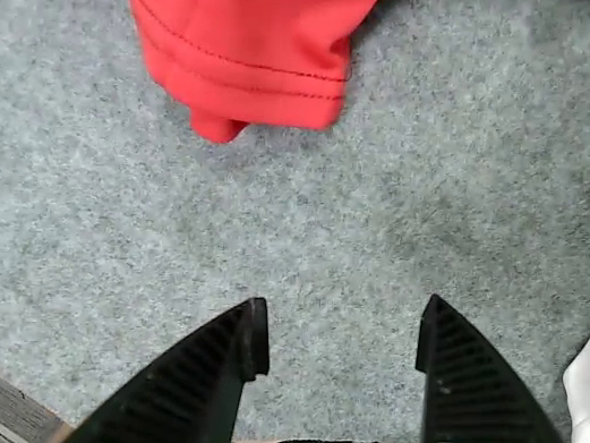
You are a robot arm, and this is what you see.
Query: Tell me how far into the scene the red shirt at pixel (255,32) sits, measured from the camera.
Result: Approximately 14.9 centimetres.
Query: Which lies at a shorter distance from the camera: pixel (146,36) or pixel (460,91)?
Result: Pixel (146,36).
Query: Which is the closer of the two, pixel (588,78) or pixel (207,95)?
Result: Pixel (207,95).
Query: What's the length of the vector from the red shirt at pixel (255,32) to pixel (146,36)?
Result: Approximately 3.3 centimetres.
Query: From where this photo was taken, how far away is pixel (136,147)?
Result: Approximately 19.8 centimetres.
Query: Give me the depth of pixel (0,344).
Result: Approximately 23.0 centimetres.
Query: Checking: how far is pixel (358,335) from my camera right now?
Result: Approximately 21.9 centimetres.
